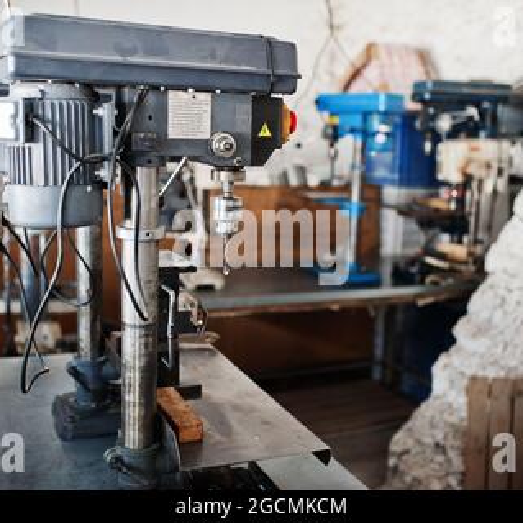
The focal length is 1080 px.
- Ignore everything else; how wide is the metal shaft seen at (133,322)?
- 7 cm
- What depth would a depth sensor at the camera report for the wooden crate seen at (522,423)?
- 384 cm
